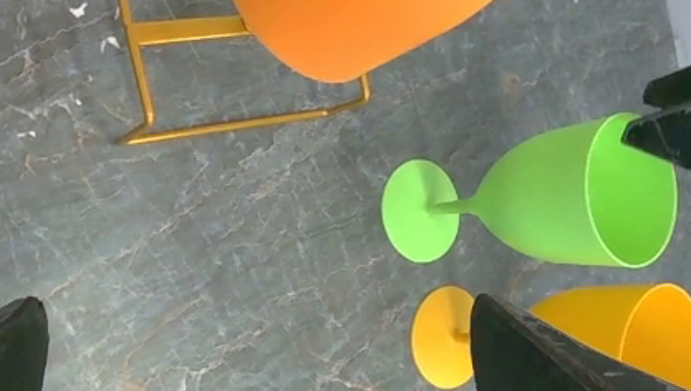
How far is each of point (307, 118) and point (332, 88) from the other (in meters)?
0.031

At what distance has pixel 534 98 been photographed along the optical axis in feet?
2.042

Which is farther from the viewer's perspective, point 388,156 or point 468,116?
point 468,116

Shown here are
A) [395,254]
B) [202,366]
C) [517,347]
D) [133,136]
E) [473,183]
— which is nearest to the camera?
[517,347]

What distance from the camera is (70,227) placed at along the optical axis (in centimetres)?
37.8

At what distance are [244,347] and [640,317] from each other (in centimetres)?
23.5

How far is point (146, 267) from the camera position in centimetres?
40.2

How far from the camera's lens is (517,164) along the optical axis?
0.422 metres

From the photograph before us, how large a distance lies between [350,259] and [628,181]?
7.00 inches

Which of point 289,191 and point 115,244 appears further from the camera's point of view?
point 289,191

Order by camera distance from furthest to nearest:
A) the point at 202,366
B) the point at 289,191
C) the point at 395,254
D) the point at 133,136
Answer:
the point at 395,254 > the point at 289,191 > the point at 202,366 > the point at 133,136

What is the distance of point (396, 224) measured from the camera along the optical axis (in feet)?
1.694

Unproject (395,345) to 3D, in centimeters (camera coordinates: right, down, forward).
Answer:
(3.4, 10.6, 50.8)

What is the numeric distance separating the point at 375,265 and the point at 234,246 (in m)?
0.112

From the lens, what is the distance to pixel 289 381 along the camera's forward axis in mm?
452

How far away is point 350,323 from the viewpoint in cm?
48.6

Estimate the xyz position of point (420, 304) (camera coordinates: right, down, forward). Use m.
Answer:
(0.052, 0.079, 0.524)

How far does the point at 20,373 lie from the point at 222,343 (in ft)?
1.011

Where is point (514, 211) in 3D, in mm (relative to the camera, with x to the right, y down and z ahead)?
(95, 10, 420)

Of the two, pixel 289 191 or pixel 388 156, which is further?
pixel 388 156

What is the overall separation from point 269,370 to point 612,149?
24.1 cm

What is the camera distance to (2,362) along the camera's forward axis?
0.115 metres

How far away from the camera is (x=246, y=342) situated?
0.437 metres
